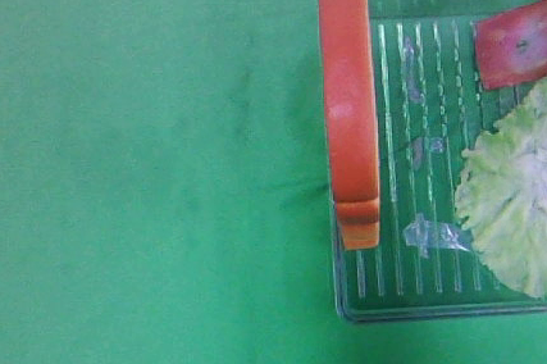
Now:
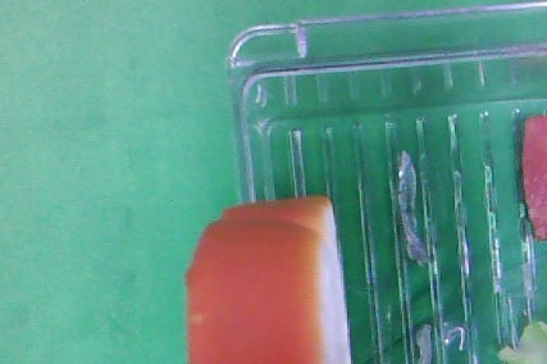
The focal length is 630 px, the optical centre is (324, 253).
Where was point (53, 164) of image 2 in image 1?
[208, 40]
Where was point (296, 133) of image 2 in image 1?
hidden
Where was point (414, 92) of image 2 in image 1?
[413, 8]
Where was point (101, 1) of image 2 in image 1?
out of view
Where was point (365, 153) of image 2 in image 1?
[384, 40]
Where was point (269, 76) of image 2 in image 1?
out of view
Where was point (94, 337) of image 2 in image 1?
[225, 137]
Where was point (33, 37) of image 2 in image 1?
out of view
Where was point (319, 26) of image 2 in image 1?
out of view
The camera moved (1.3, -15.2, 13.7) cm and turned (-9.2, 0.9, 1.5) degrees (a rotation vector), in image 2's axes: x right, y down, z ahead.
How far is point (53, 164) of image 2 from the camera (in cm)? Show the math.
In image 1: (208, 40)
Lens distortion: small
With the camera's turn undone = (208, 40) rotated by (9.2, -0.9, -1.5) degrees = (182, -78)
Parallax in y = -78 - 164 = -242 px
Pixels from centre = -78 - 253 = -331 px
Depth = (focal length * move down - pixels from centre * move ahead) / parallax = (630 * (-15.2) - (-331) * 13.7) / (-242) = (-9576 - (-4534.7)) / (-242) = -5041.3 / (-242) = 20.8 cm
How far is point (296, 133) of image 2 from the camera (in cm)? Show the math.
In image 1: hidden, so can't triangulate
Depth: about 21.6 cm
